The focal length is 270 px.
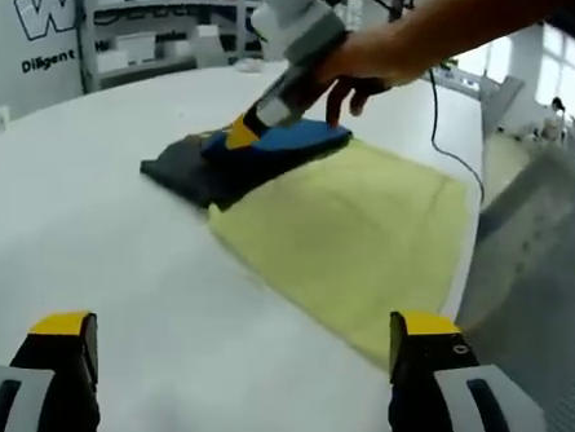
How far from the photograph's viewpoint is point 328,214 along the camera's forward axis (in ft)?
1.009

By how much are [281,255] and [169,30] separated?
9.912 feet

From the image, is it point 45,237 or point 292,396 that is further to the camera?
point 45,237

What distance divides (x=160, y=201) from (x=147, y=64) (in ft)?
7.114

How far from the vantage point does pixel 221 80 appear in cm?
88.3

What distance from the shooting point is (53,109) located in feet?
2.035

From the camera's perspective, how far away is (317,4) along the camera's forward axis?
0.606 ft

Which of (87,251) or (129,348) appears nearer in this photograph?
(129,348)

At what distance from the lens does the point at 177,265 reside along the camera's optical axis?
22.8 cm

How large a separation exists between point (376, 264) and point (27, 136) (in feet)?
2.589

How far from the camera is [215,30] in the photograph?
214.0 cm

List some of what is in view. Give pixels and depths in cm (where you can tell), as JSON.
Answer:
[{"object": "black cable", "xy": [434, 128]}, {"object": "folded garment", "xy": [204, 164], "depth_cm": 35.8}, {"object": "white table", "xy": [88, 258], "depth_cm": 21.3}, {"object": "yellow template", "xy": [353, 225], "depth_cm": 29.6}]

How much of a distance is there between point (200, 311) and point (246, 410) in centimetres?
8.6

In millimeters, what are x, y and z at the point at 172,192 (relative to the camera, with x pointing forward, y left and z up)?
(316, 141, 28)

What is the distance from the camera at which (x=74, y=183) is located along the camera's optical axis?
0.306m

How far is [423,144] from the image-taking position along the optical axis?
540 mm

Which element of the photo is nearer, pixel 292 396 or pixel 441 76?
pixel 292 396

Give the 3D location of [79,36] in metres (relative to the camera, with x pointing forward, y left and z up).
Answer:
(1.509, 1.796, 1.574)
